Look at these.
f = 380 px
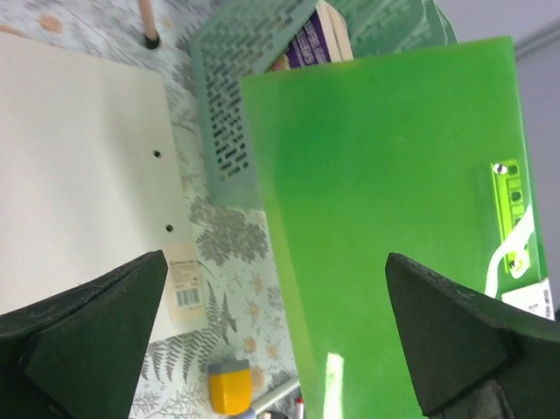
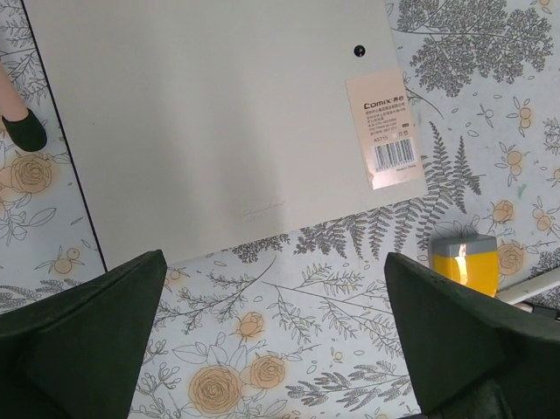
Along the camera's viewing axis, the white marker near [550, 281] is 0.30 m out.
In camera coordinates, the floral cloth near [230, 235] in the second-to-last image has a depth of 0.48 m.
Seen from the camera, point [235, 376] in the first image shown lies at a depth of 0.40 m.
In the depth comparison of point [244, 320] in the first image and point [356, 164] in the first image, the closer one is point [356, 164] in the first image.
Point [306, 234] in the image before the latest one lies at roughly 0.30 m from the camera.
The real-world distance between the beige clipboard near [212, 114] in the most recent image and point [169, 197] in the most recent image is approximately 0.07 m.
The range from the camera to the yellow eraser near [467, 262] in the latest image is 0.28 m.
